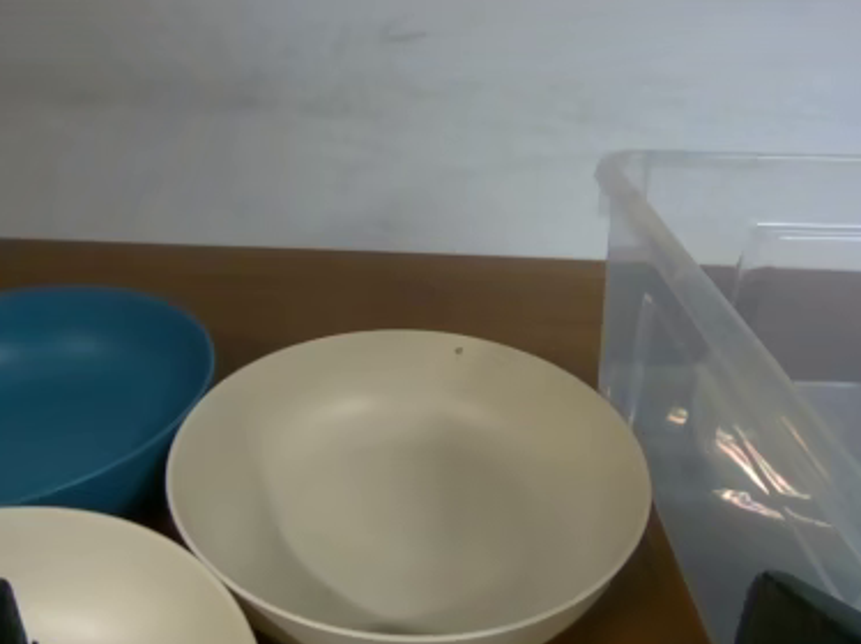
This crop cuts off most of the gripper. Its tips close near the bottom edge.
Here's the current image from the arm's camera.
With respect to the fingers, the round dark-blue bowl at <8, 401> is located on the left.
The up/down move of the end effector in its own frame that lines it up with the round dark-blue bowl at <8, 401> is 5.6 inches down.
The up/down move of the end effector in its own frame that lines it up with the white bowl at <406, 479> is 5.9 inches down.
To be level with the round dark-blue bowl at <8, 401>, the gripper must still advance 11.9 inches.
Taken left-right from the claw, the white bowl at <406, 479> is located 0.3 inches to the right.
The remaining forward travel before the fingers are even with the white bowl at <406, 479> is 9.4 inches.
